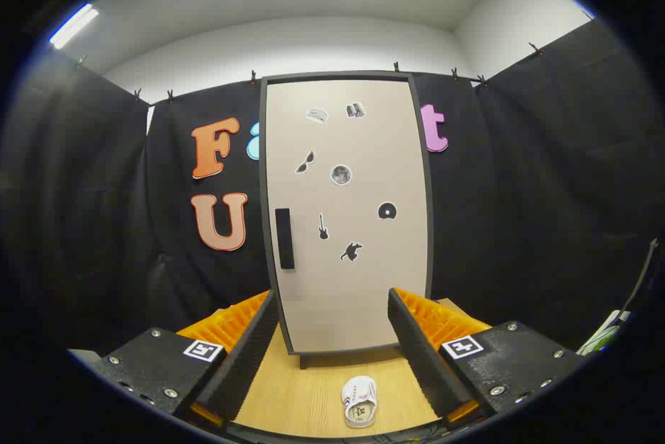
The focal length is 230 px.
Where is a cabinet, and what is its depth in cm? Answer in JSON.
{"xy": [347, 214], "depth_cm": 47.8}
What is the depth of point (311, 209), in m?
0.473
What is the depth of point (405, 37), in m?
1.148
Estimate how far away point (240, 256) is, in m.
1.013
